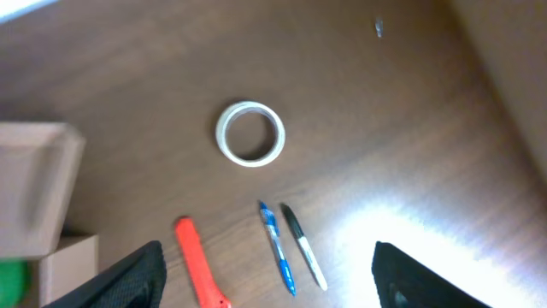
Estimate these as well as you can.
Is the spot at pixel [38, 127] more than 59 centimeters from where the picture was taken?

No.

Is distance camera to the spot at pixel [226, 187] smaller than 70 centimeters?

Yes.

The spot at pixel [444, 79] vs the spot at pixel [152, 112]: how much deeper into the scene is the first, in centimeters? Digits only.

6.4

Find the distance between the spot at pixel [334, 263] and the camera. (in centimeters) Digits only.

42.2

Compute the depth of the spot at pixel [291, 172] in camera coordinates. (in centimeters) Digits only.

42.3

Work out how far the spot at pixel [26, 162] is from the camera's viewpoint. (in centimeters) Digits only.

37.3

